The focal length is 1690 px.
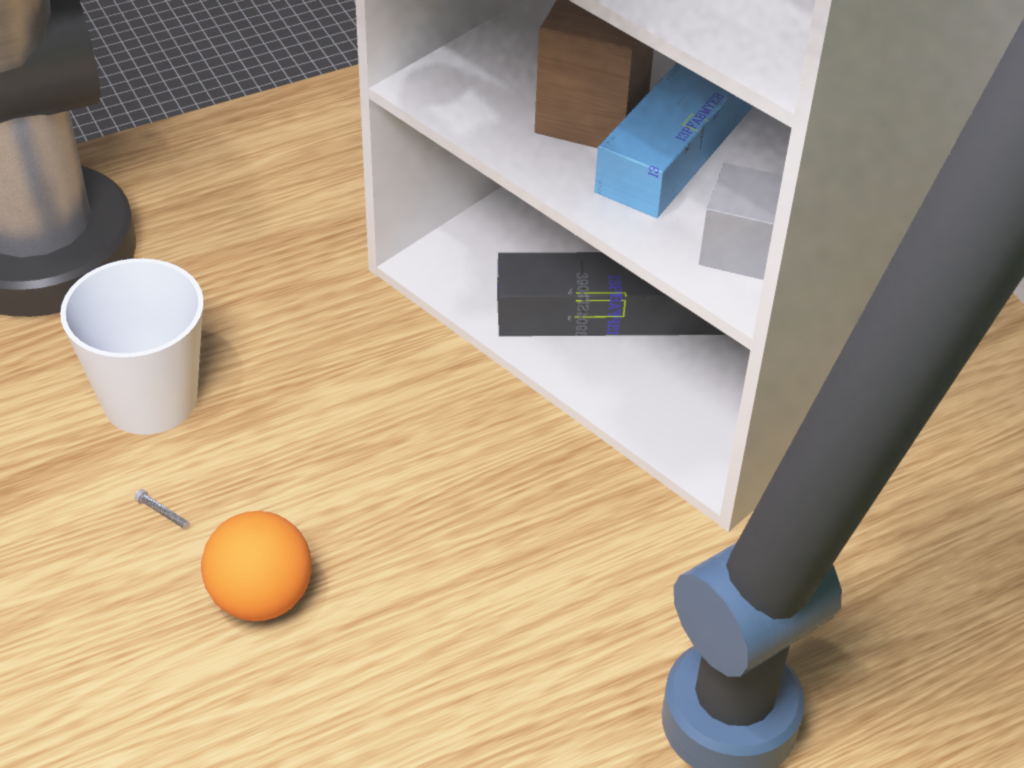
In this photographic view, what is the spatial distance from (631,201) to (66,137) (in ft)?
1.329

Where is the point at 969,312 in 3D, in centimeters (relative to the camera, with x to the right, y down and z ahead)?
(17.6, -2.7, 64.8)

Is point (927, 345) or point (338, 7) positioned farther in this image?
point (338, 7)

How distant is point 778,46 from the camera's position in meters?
0.898

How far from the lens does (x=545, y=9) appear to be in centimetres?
119.8

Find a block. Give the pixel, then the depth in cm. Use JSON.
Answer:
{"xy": [587, 75], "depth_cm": 105.4}

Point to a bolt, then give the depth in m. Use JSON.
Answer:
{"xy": [160, 508], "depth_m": 1.091}

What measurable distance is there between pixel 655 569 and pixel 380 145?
0.351m

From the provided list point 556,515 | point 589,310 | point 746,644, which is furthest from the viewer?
point 589,310

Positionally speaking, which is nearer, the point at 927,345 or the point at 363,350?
the point at 927,345

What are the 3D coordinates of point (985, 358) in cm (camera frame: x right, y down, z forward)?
(34.0, -1.8, 121.3)

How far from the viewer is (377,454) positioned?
1.137 m

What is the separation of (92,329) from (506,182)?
30.0cm

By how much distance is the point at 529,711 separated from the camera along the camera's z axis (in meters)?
1.003

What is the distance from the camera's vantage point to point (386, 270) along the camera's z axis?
1247 millimetres

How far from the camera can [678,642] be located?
1.039 meters

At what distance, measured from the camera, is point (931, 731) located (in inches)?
39.40

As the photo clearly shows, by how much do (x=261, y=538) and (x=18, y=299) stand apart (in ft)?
1.048

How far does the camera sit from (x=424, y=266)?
1.251m
